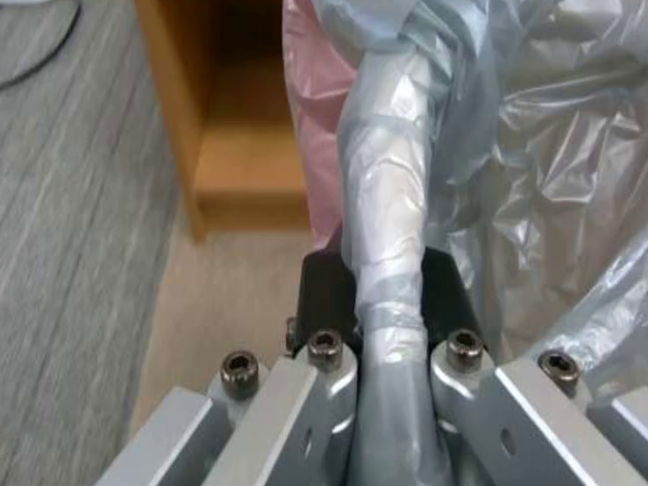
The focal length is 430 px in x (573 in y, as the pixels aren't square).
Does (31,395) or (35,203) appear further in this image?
(35,203)

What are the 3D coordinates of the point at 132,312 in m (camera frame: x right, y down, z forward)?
(-0.210, 0.057, 0.474)

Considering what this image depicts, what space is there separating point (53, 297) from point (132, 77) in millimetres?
309

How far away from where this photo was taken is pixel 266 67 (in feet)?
1.90

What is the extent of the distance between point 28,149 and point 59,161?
51 mm

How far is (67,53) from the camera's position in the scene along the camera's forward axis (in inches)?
27.48

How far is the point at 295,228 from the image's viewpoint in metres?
0.52

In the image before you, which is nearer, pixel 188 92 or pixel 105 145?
pixel 188 92

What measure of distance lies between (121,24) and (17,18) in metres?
0.18

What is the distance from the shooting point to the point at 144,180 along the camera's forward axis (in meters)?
0.57

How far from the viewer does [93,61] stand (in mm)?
690

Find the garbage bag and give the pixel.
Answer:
[523, 95]

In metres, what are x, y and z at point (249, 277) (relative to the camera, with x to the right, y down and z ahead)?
(-0.086, 0.030, 0.494)

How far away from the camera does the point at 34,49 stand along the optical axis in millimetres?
702

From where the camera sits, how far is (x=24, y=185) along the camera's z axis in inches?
21.99

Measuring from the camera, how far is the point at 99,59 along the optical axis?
2.283 feet

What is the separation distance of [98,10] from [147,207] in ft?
1.30

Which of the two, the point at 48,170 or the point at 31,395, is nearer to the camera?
the point at 31,395
